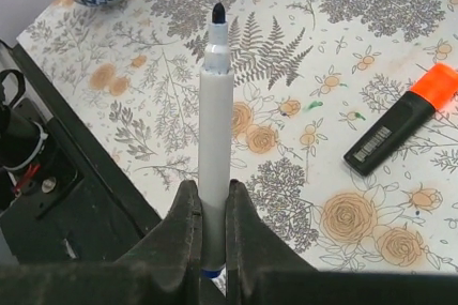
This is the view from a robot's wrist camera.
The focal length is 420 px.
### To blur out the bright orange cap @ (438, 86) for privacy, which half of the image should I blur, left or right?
Right

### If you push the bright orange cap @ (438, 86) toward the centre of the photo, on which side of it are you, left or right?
Right

